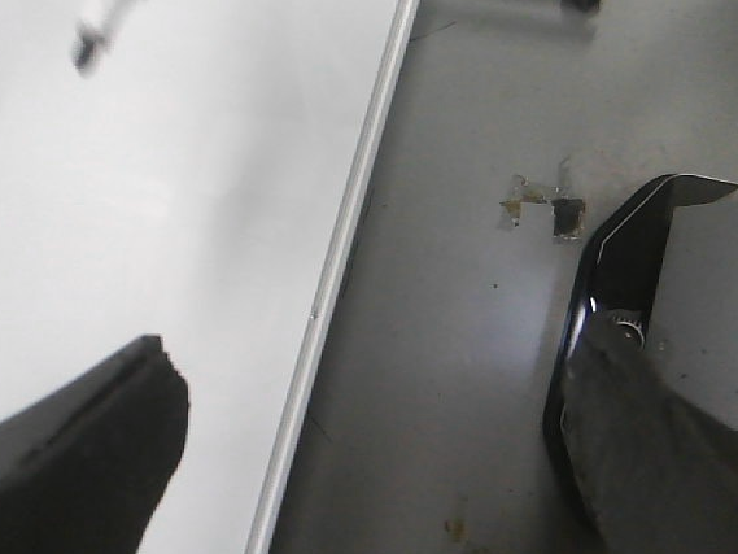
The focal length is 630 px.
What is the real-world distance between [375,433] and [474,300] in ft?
0.87

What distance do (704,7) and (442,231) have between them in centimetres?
54.9

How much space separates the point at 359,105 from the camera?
1.393ft

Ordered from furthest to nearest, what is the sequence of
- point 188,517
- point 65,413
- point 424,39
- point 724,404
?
1. point 424,39
2. point 724,404
3. point 188,517
4. point 65,413

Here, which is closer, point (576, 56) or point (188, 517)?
point (188, 517)

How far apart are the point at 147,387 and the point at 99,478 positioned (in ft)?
0.05

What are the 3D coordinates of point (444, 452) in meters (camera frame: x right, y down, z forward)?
(0.117, 0.272, 1.011)

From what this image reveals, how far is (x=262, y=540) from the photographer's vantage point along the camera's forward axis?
1.326 ft

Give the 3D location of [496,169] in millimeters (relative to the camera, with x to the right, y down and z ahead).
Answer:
(210, -178, 1041)

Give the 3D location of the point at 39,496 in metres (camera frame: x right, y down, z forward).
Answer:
(-0.037, 0.024, 0.073)

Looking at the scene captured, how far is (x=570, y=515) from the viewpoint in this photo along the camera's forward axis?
96.0 cm

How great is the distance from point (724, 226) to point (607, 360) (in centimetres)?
67.8

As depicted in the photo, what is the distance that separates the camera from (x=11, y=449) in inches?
2.92

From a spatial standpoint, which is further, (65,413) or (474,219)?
(474,219)

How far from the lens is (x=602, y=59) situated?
1.02 meters

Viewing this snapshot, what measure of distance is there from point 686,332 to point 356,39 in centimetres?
50.8

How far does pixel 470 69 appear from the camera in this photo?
42.11 inches

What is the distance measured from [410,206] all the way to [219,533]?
2.443 feet

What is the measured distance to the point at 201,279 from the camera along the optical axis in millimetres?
428

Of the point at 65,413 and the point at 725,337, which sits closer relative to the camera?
the point at 65,413

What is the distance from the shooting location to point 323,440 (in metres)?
1.05

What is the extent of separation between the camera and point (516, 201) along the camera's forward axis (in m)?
1.03

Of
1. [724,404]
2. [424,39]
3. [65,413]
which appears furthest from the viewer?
[424,39]
